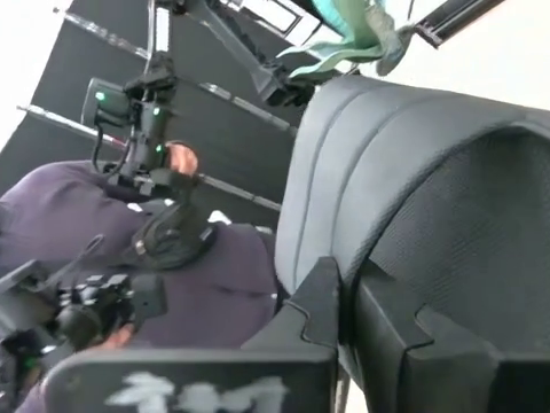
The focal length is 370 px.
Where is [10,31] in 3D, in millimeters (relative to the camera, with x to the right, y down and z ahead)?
(-1439, -956, 2144)

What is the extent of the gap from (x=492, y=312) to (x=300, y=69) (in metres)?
0.472

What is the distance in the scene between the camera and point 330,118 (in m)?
0.123

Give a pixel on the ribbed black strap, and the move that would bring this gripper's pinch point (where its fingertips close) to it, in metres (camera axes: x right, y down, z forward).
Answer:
[325,172], offset (-0.004, -0.030, 0.010)

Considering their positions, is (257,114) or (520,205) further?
(257,114)

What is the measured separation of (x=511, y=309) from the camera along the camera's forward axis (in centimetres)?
11.5

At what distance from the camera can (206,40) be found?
2264 millimetres

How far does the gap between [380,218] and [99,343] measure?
0.392 meters

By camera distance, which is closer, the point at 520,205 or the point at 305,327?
the point at 305,327

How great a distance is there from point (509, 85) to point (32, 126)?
225.6cm

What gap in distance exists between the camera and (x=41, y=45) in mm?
2157

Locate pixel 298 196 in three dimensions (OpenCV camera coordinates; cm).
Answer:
(0.9, -0.4, 13.6)

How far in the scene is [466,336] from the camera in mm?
58

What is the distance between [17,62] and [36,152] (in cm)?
53.0

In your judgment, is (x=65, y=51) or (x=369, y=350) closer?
(x=369, y=350)

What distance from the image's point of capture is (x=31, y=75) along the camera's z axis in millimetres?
2142

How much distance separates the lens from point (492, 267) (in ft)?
0.395

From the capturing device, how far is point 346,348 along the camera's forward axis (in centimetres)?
9.5
